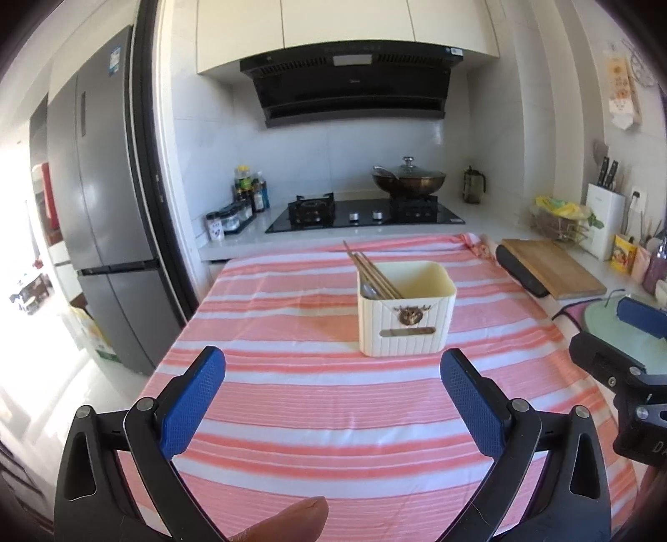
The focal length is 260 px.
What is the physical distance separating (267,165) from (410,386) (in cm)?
126.9

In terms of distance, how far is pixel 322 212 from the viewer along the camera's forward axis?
3.435 feet

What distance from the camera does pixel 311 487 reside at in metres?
0.241

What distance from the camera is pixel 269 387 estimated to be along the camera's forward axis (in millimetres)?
393

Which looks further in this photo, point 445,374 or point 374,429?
point 374,429

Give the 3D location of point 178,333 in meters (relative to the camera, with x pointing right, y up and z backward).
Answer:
(-0.703, -0.267, -1.014)

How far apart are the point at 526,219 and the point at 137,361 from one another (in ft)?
7.171

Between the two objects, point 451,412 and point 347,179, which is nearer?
point 451,412

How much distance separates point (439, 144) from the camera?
114.4 cm

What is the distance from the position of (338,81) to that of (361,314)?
1040 millimetres

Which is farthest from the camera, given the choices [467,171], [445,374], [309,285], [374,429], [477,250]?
[467,171]

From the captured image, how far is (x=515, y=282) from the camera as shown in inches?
22.45

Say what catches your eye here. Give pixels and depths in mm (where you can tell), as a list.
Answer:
- cream ribbed utensil holder (407, 319): 390 mm
- lidded wok (409, 179): 882 mm
- pink striped tablecloth (317, 417): 340 mm
- fridge (104, 234)
- wooden cutting board (550, 269): 478 mm
- metal utensil (369, 291)

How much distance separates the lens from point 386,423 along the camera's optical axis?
12.56 inches

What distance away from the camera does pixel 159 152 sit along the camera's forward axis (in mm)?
639

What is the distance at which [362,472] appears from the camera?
0.255 meters

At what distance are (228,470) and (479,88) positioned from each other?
1.588m

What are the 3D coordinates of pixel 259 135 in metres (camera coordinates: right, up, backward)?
(-0.378, 0.746, -1.187)
